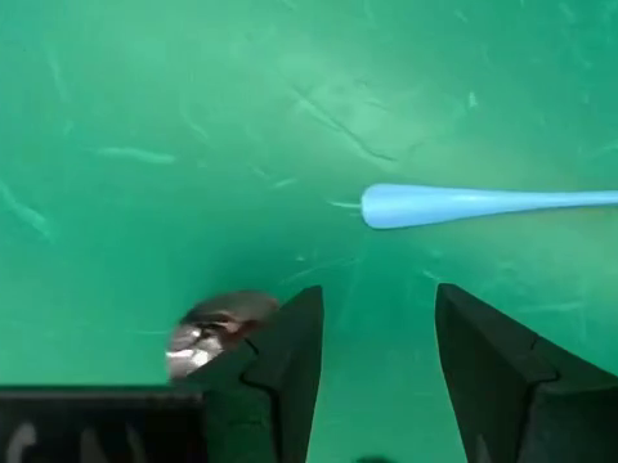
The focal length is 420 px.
Tell me how far into the scene the teal-handled spoon seen at (492, 203) sits, measured from the camera. Use mm. 170
I'm checking: the surface at (292, 329) further than 180 millimeters from the camera? no
Distance, the teal-handled spoon seen at (492, 203) to the surface at (234, 162)? Use mm. 114
